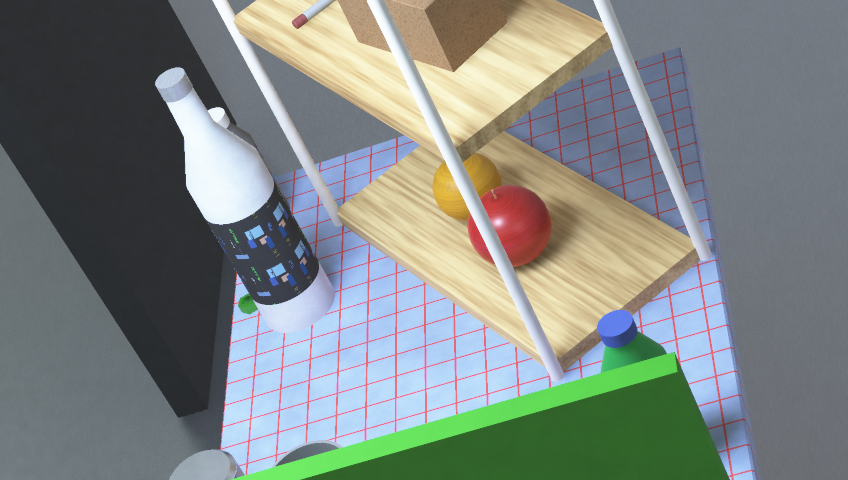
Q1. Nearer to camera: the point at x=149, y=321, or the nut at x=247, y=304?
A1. The nut at x=247, y=304.

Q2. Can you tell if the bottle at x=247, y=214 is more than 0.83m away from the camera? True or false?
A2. True.

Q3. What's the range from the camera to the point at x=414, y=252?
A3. About 2.15m.

